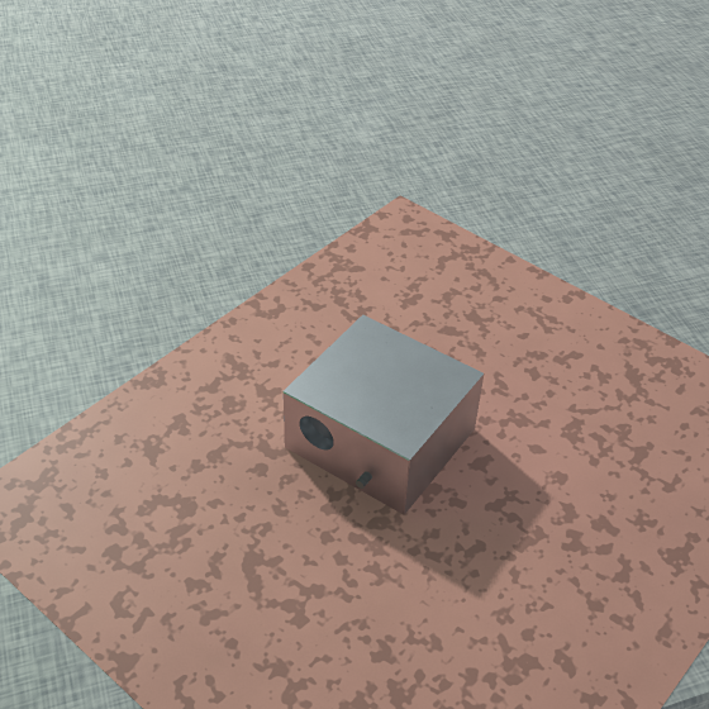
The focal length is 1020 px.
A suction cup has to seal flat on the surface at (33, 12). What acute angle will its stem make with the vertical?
0 deg
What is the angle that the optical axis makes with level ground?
44 deg
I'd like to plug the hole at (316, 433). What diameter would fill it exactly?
2.1 cm
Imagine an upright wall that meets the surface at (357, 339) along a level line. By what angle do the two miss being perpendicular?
0 deg
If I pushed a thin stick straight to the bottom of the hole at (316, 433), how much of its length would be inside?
0.8 cm
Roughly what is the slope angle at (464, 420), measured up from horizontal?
90 deg
